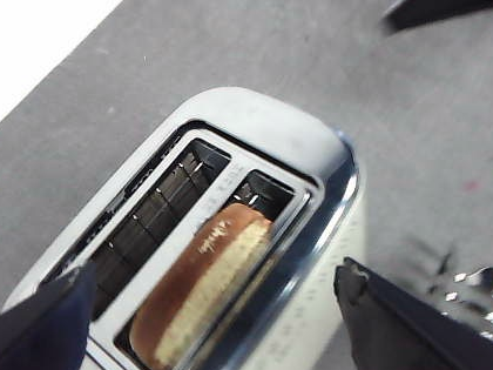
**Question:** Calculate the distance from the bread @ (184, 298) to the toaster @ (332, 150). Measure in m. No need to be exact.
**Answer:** Close to 0.13 m.

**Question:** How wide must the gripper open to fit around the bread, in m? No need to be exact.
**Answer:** About 0.04 m, judging by the image.

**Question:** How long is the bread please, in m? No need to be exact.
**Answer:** close to 0.11 m

